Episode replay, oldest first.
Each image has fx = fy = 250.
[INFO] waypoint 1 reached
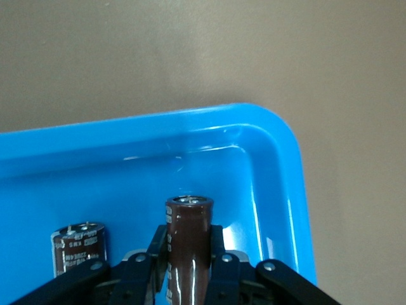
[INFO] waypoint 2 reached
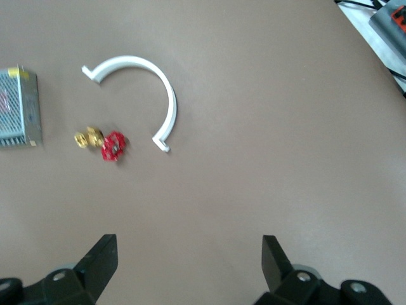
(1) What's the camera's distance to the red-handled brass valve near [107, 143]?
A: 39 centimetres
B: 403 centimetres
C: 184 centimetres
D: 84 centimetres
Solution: A
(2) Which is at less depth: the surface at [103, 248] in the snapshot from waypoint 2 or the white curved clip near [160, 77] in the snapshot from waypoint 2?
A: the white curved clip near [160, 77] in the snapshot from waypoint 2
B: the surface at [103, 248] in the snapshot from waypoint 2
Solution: B
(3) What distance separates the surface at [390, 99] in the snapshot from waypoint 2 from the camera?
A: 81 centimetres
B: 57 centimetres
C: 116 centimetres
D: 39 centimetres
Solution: D
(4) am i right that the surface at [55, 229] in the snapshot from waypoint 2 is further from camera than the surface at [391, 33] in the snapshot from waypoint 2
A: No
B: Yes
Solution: B
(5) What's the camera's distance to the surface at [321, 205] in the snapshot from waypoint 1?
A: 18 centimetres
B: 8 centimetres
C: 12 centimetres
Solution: A
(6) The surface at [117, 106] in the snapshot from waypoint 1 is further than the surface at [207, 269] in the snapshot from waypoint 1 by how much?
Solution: 3 centimetres
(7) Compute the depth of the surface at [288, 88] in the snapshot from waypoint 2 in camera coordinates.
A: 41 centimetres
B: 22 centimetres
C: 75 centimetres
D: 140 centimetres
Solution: A
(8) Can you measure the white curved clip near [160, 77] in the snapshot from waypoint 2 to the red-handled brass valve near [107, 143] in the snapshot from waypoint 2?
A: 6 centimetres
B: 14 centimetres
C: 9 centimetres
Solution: B
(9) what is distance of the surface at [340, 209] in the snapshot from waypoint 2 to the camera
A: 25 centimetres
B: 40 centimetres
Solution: B
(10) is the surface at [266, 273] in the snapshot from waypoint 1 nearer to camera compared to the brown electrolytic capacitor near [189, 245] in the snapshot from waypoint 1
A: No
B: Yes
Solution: B
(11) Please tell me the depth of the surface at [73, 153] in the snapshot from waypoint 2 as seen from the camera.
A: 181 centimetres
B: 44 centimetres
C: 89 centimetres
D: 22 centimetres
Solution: B
